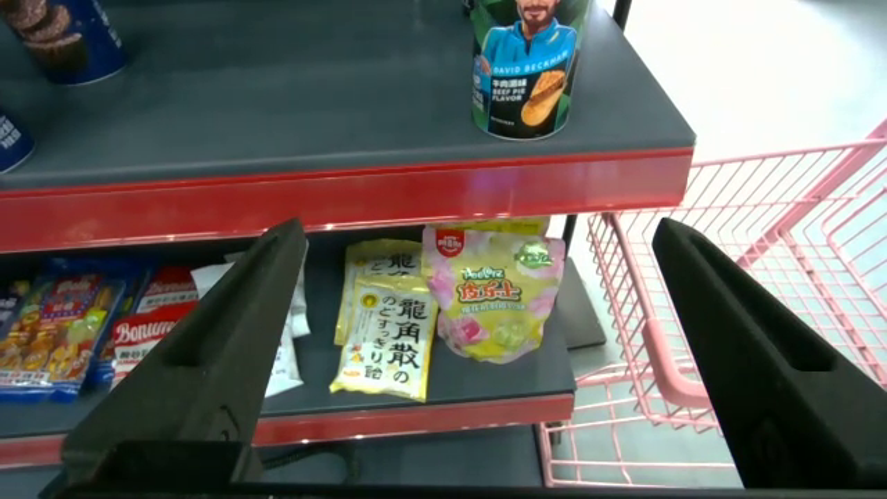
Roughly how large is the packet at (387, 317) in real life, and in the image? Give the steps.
Actual span ≈ 18.2 cm
Edge pixels: (378, 393), (393, 276)
Span in the image = √((393 − 378)² + (393 − 276)²) = 118 px
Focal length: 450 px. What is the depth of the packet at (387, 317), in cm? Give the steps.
Distance = focal length × actual span ÷ span in the image = 450 × 18.2 ÷ 118 = 69.4 cm
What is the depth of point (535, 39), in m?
0.242
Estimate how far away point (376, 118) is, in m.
0.315
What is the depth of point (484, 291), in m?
0.573
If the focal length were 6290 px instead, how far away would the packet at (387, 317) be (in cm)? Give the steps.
Distance = focal length × actual span ÷ span in the image = 6290 × 18.2 ÷ 118 = 970.2 cm
